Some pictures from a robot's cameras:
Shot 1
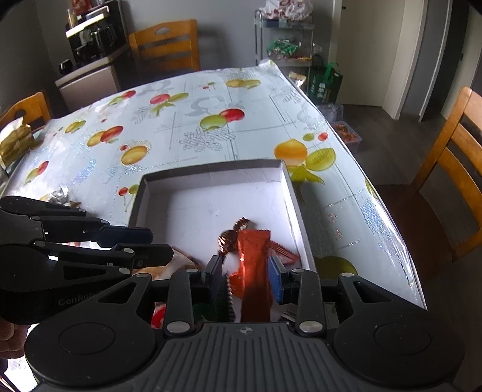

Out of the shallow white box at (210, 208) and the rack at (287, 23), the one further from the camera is the rack.
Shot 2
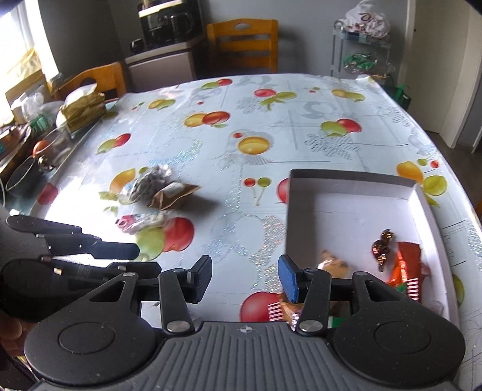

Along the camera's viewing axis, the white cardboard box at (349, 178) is 275 mm out.
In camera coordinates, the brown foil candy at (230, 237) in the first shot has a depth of 244 mm.
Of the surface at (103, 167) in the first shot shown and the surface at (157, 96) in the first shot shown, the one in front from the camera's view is the surface at (103, 167) in the first shot shown.
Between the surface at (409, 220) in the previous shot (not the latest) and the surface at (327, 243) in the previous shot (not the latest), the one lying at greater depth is the surface at (409, 220) in the previous shot (not the latest).
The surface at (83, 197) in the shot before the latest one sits 321 mm from the camera.
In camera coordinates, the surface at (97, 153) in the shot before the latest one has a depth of 392 mm.
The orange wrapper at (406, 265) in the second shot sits 182 mm from the camera.
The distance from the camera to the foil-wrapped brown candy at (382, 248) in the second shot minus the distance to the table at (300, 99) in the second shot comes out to -267 mm.
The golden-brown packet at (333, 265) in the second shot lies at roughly 191 mm from the camera.
